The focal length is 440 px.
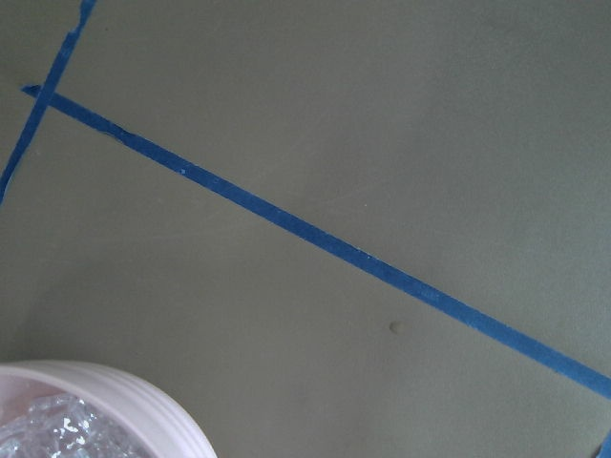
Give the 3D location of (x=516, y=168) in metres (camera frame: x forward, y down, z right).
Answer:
(0.246, -0.033, 0.117)

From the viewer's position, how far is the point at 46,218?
0.961 ft

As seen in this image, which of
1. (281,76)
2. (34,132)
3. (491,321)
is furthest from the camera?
(34,132)

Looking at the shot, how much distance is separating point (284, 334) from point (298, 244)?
2.15 inches

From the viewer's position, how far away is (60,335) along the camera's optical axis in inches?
11.39

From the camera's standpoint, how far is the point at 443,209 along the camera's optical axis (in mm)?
252

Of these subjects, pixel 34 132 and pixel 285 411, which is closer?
pixel 285 411

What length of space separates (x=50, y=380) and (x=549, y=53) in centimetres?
29.6

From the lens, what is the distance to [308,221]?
0.264m

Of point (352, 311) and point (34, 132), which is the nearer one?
point (352, 311)

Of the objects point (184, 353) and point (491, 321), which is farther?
point (184, 353)

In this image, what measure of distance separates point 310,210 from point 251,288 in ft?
0.196

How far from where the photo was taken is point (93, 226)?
0.941ft

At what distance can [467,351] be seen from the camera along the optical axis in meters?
0.248

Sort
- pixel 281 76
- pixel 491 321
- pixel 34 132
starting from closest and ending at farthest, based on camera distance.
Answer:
pixel 491 321 → pixel 281 76 → pixel 34 132

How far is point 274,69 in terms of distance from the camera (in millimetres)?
269

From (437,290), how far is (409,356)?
0.135ft

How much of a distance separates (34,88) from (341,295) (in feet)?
0.808

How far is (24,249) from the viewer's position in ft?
0.968

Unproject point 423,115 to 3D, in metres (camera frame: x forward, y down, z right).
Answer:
(0.254, -0.064, 0.067)

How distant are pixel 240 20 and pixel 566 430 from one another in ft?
0.994

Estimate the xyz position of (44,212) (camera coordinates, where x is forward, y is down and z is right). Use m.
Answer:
(0.293, -0.010, -0.174)

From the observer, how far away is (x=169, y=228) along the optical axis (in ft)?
0.913
